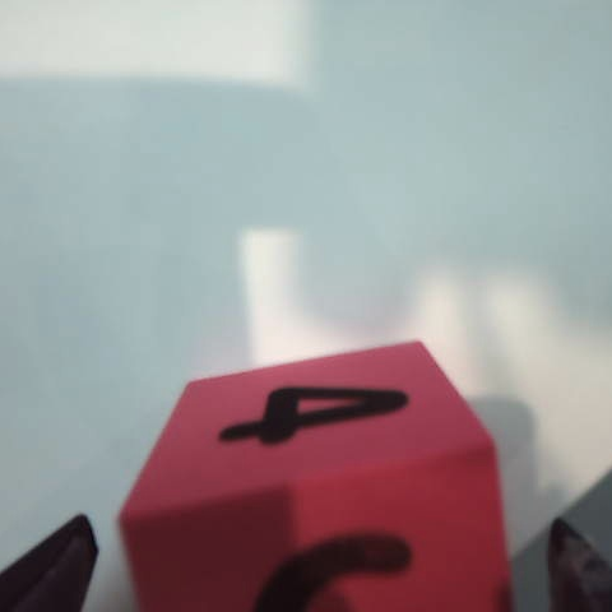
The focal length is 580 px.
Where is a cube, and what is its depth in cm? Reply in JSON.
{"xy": [320, 490], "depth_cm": 7.8}
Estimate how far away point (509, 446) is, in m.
0.136
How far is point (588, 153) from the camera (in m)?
0.124
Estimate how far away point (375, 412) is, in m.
0.095
